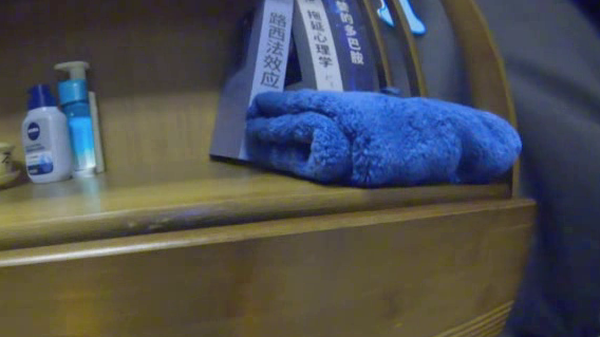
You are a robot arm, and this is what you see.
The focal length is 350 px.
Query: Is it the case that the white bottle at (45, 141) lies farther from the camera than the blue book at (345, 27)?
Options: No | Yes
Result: No
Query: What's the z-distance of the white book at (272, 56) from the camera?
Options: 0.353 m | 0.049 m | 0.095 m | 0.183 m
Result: 0.353 m
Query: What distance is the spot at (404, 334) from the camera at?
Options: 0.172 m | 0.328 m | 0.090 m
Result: 0.172 m
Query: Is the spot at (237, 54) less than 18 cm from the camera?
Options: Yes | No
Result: No
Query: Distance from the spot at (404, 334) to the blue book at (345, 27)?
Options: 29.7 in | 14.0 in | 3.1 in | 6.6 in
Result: 14.0 in
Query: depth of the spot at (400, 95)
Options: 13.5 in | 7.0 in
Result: 13.5 in
